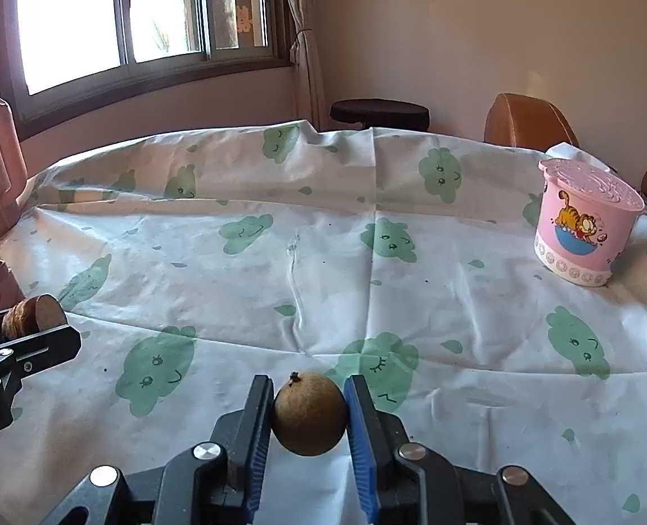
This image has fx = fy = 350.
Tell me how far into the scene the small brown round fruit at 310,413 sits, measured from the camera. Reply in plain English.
Roughly 3.8 in.

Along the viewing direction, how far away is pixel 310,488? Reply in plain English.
About 4.8 in.

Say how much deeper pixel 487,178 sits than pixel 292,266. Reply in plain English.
Around 2.9 in, I think.

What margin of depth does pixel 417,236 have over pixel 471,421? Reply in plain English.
Looks like 5.6 in.

